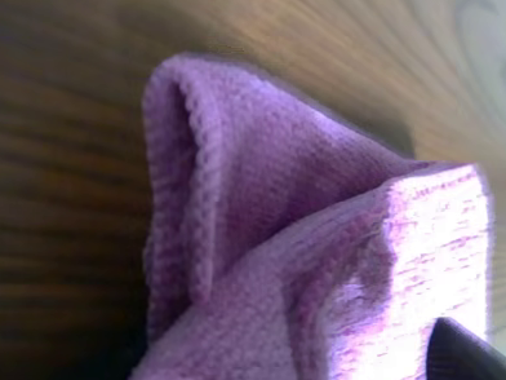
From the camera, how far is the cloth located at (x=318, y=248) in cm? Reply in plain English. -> The camera sees the cloth located at (x=318, y=248) at a depth of 9.4 cm.
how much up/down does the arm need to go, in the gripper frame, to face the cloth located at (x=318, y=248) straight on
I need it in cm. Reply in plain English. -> In the eye-in-hand camera, the up/down gap between the gripper's aim and the cloth located at (x=318, y=248) is 1.8 cm up.
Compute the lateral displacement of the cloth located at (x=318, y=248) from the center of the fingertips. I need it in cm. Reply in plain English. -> To line the gripper up with the cloth located at (x=318, y=248), it needs to move 0.6 cm right.
